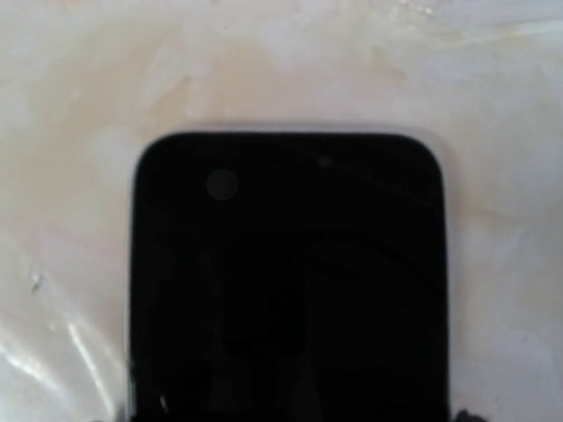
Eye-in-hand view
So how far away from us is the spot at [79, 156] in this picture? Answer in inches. 4.2 in.
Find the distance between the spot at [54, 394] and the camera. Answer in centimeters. 9.5 cm.
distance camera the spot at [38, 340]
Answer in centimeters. 9.7 cm.
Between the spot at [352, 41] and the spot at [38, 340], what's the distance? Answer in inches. 4.3 in.
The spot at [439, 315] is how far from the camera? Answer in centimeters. 9.9 cm.
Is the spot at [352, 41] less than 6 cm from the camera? No.
